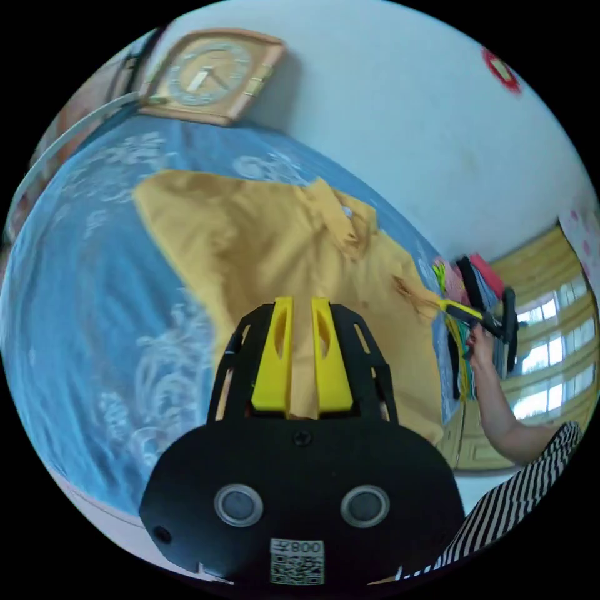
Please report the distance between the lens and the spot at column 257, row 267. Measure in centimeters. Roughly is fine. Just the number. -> 21
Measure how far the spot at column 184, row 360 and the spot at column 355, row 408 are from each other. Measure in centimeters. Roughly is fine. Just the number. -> 15
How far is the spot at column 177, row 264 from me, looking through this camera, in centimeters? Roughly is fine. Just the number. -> 15
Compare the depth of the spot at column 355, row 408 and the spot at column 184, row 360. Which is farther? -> spot at column 184, row 360
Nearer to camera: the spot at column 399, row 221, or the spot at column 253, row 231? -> spot at column 253, row 231
